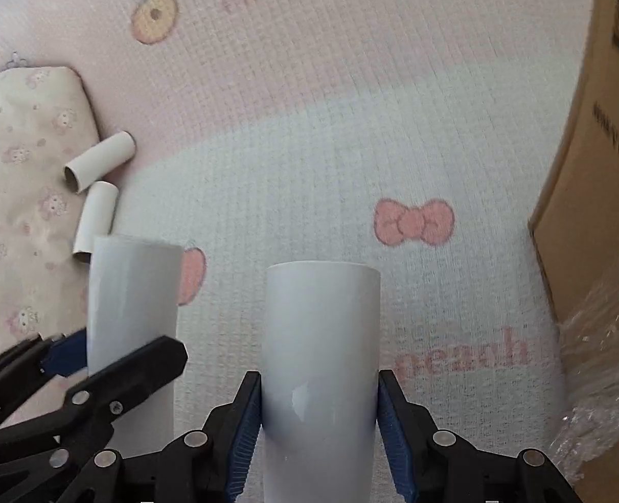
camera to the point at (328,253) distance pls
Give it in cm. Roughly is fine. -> Estimated at 22 centimeters.
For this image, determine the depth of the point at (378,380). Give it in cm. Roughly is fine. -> It's roughly 11 centimeters from the lens.
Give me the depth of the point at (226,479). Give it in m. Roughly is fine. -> It's about 0.06 meters away.
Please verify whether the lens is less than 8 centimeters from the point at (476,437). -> No.
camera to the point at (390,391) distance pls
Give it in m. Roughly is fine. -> The depth is 0.10 meters.
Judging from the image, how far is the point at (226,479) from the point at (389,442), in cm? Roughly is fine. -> About 5 centimeters.
